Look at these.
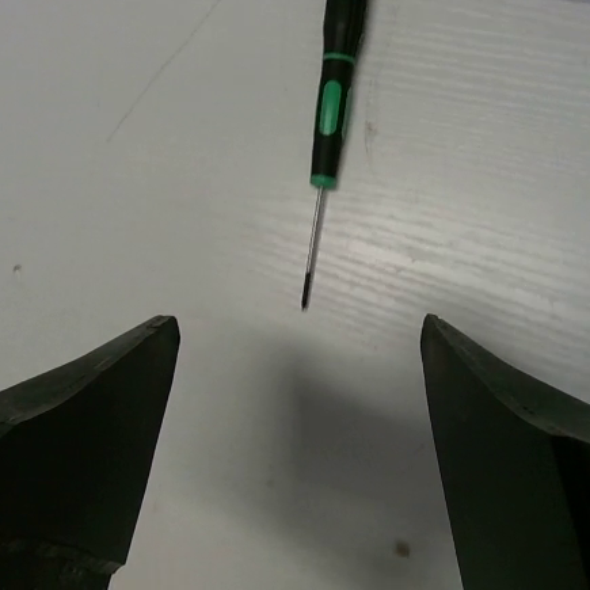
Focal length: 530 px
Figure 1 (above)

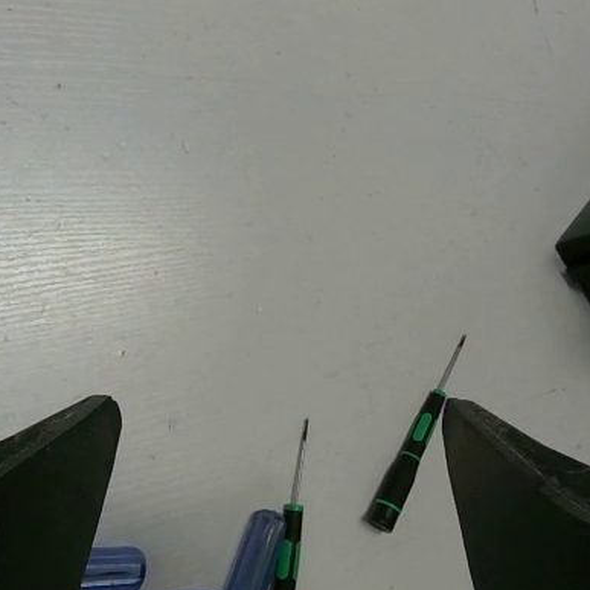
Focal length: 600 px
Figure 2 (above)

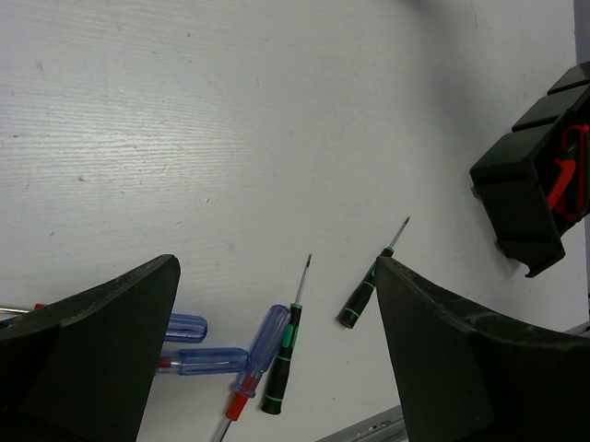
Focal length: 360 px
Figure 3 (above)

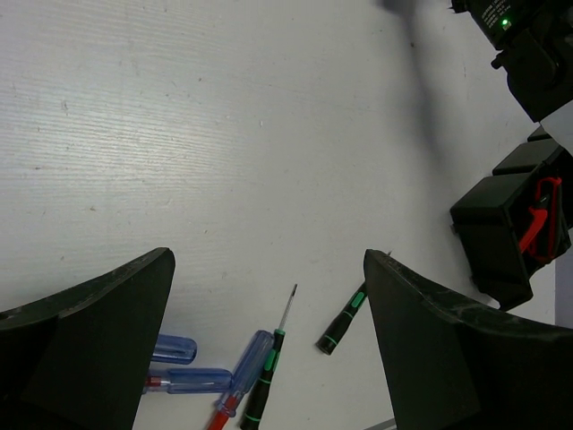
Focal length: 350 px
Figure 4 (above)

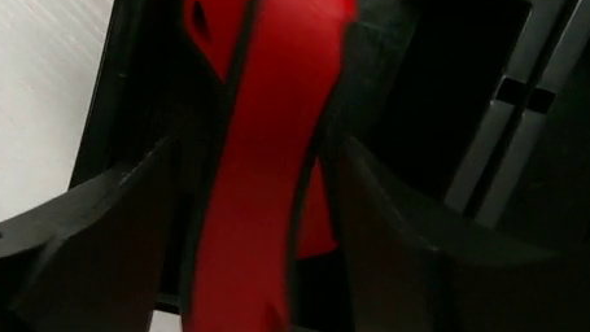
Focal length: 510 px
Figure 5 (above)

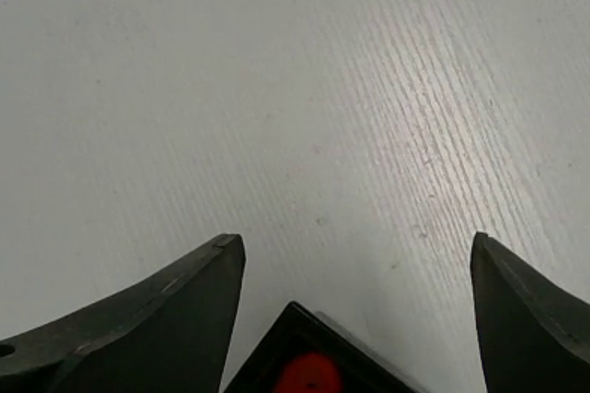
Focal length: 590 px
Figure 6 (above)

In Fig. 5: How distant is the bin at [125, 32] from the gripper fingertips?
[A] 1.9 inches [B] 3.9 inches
[A]
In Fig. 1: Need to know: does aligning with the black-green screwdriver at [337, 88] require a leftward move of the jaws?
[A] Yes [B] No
[B]
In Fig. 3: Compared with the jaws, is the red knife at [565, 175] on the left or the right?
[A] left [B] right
[B]
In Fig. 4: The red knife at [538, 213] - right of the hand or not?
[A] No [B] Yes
[B]
